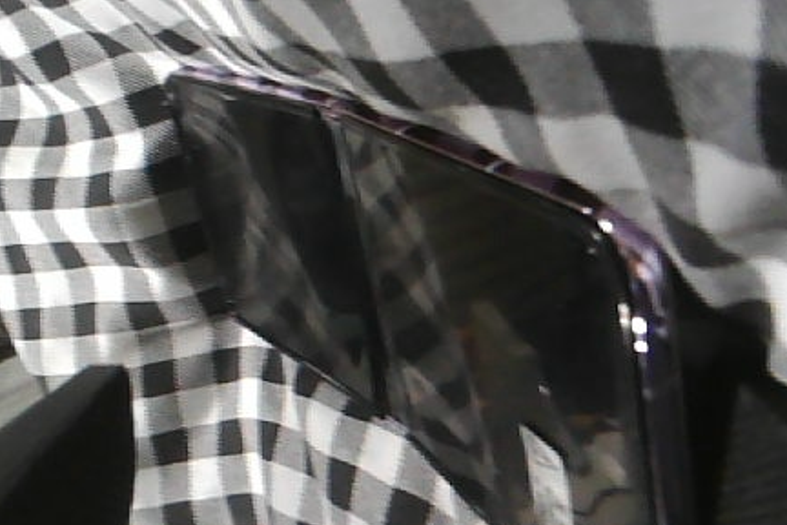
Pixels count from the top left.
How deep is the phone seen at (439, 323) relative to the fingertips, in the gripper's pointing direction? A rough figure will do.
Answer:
Approx. 0.04 m.
